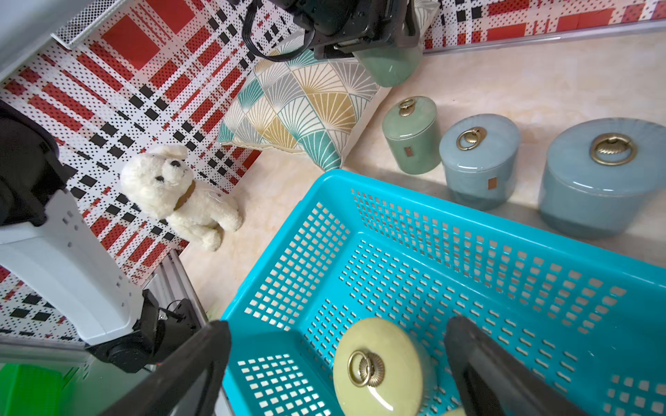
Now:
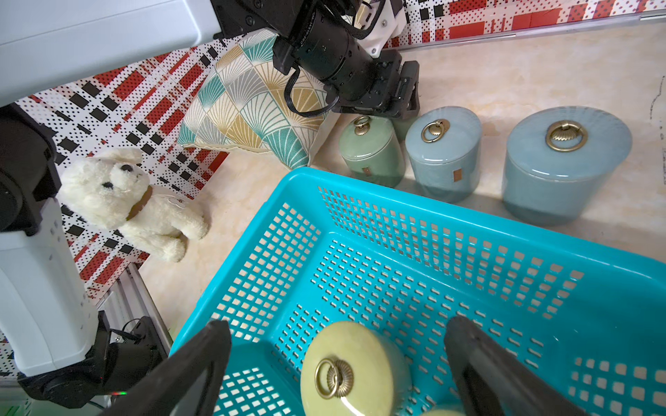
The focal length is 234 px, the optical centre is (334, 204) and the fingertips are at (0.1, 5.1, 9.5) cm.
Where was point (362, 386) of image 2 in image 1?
[392, 378]
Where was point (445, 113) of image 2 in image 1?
[481, 121]
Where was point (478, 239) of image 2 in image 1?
[512, 248]
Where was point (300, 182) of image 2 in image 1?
[332, 184]
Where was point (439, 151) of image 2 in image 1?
[474, 159]
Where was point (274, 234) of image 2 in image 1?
[307, 231]
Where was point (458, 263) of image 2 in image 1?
[489, 271]
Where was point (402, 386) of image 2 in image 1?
[429, 385]
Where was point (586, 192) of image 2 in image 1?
[633, 207]
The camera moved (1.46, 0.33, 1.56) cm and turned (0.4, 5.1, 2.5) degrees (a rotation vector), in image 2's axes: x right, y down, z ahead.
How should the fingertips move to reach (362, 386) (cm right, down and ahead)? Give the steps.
Same point in image 1: (392, 378)
Lens distortion: small
With the camera's turn undone = (392, 378) rotated by (-0.4, -5.1, -2.5) degrees = (378, 375)
Shift in x = 378 − 362 = 16 px
Pixels from centre = 378 − 334 = 44 px
Depth = (focal length × move right − pixels from centre × move ahead) ÷ shift = (234 × 1.46 − 44 × 1.56) ÷ 16 = (341.64 − 68.64) ÷ 16 = 273 ÷ 16 = 17.1 cm
Right of the camera ≈ 2.0 cm
Down from the camera ≈ 12.4 cm
Offset = (right, down, depth) − fingertips = (2.0, 12.4, 17.1) − (0.1, 5.1, 9.5) = (1.9, 7.3, 7.6) cm
Between the fingers? no
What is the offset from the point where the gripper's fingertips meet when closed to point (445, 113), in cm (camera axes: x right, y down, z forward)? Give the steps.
Same point in image 1: (481, 121)
Lens distortion: small
With the camera's turn undone = (481, 121) rotated by (-0.4, -5.1, -2.5) degrees = (450, 121)
Shift in y = 121 − 113 = 8 px, too small to triangulate
Depth by eye ≈ 27.3 cm
Right of the camera ≈ 13.0 cm
Down from the camera ≈ -10.0 cm
Offset = (right, down, depth) − fingertips = (13.0, -10.0, 27.3) − (0.1, 5.1, 9.5) = (12.9, -15.1, 17.8) cm
Between the fingers? no
